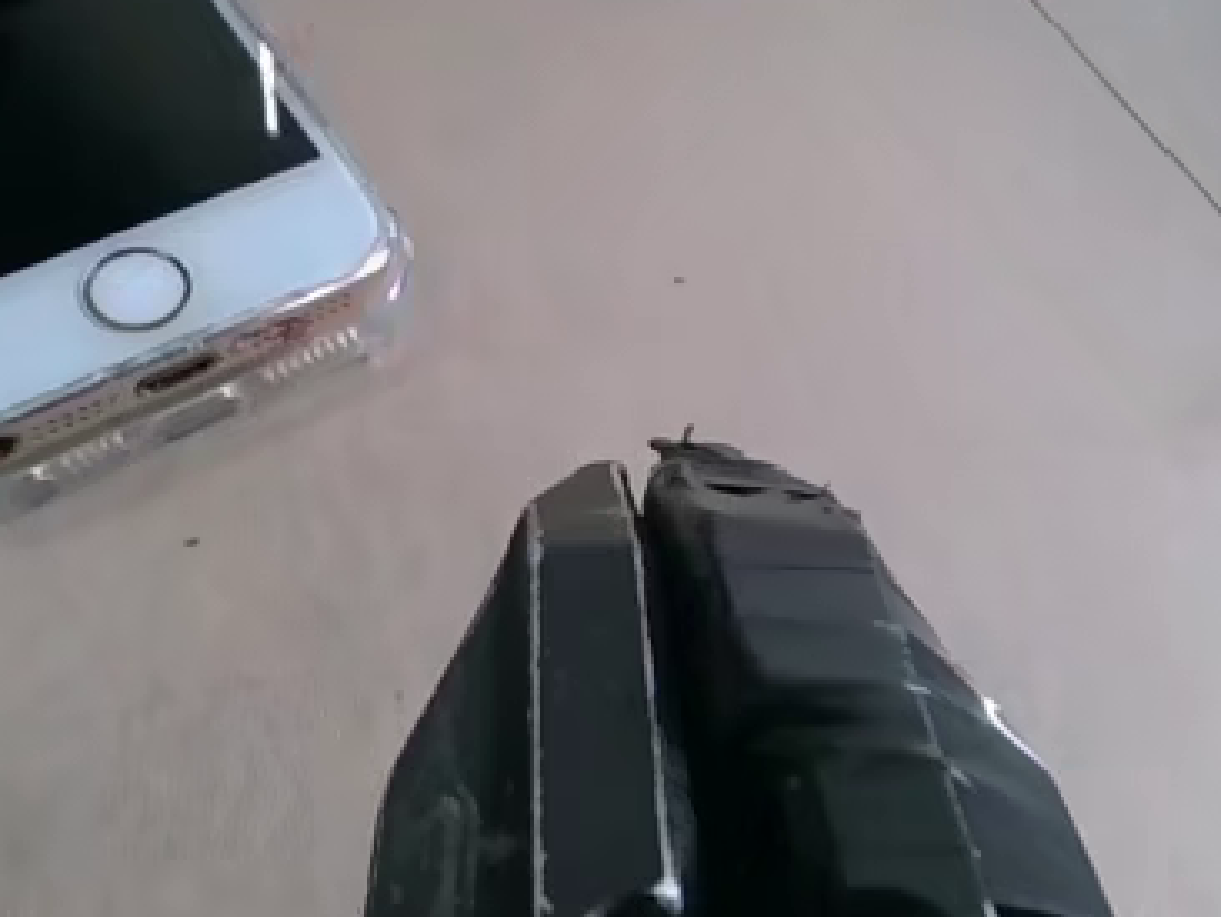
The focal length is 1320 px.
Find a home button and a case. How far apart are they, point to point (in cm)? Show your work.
Home button: pixel (138, 288), depth ≈ 14.1 cm
Case: pixel (278, 361), depth ≈ 14.9 cm
Offset across the image ≈ 1.6 cm
Depth offset = 14.9 − 14.1 = 0.8 cm
Straight-line distance = √(offset across the image² + depth offset²) = √(1.6² + 0.8²) = 1.8 cm
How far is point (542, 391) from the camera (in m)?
0.156
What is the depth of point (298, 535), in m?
0.142
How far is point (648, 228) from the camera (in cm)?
16.9
